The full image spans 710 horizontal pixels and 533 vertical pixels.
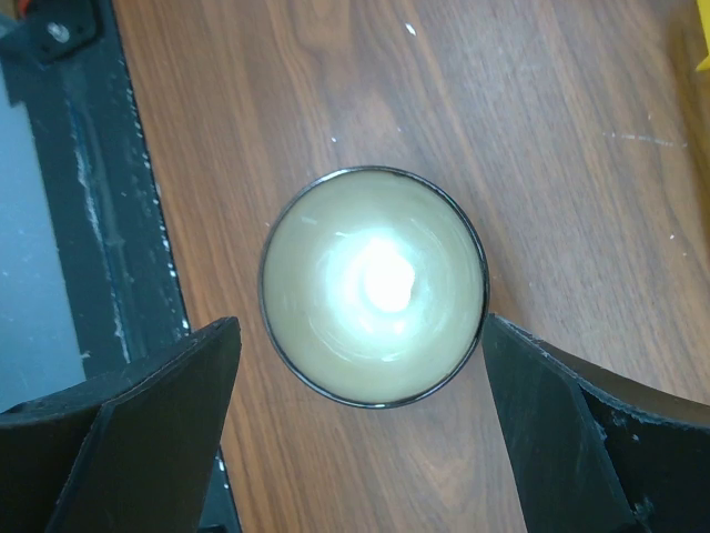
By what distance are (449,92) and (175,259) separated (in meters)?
0.24

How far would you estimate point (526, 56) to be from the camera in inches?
10.59

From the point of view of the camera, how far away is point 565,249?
26.5 cm

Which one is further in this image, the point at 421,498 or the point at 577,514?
the point at 421,498

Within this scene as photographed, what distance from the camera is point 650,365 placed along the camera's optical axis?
252 mm

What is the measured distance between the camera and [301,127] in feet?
1.03

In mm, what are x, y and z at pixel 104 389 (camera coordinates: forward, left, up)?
(84, 50, -22)

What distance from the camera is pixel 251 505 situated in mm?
334

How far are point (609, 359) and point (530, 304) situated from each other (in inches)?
2.16

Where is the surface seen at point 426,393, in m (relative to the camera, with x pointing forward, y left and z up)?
(0.230, -0.033, -0.063)

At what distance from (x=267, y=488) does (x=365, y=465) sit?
8.2 centimetres

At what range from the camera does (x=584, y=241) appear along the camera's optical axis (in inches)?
10.29

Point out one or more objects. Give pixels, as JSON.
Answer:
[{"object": "bowl", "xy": [372, 283]}]

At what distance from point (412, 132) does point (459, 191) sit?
5.1cm

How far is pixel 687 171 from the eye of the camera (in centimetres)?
24.5

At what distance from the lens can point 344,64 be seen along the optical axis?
0.997 feet

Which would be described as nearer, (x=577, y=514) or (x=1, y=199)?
(x=577, y=514)

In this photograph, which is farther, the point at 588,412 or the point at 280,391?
the point at 280,391
